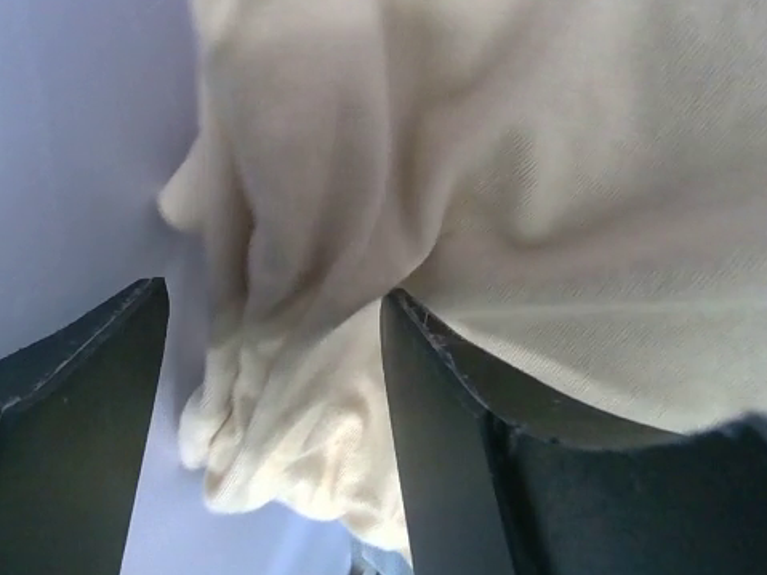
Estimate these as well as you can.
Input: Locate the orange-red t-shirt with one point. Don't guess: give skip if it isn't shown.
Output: skip
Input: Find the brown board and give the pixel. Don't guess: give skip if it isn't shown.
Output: skip
